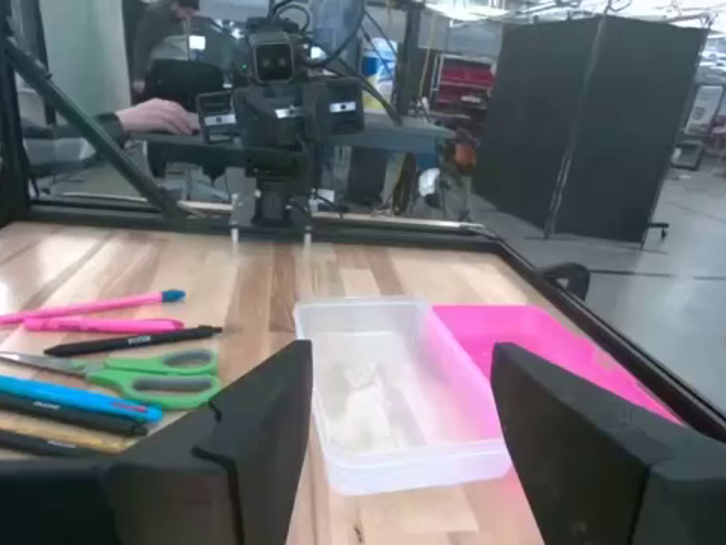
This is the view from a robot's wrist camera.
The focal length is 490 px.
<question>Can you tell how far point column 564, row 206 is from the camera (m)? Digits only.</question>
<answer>4.24</answer>
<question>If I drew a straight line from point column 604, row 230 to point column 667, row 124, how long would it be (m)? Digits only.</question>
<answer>0.95</answer>
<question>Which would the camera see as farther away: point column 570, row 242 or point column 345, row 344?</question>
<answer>point column 570, row 242</answer>
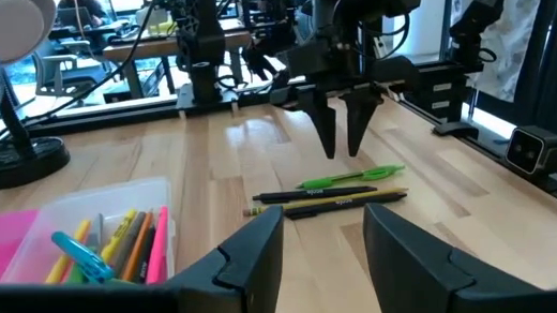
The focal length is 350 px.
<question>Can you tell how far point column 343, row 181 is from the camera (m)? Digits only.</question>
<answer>0.43</answer>
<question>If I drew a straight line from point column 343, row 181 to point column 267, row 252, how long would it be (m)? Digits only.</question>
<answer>0.37</answer>
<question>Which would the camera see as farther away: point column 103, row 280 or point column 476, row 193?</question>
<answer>point column 476, row 193</answer>
